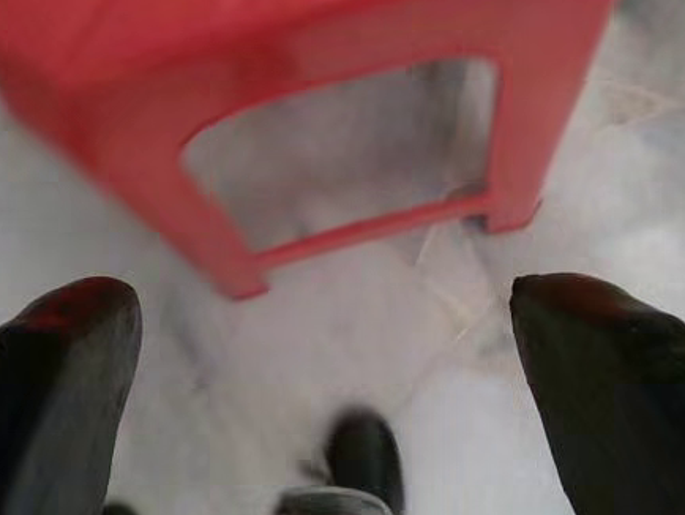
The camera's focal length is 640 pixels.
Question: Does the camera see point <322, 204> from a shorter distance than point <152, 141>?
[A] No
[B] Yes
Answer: A

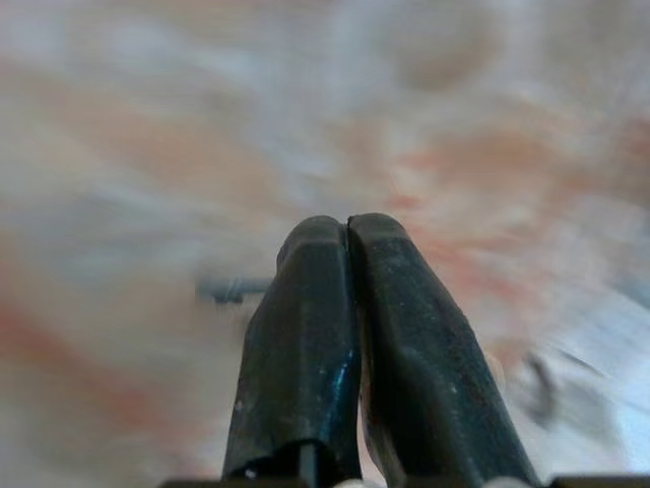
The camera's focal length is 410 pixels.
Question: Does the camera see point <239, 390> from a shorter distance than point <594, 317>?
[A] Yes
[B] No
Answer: A

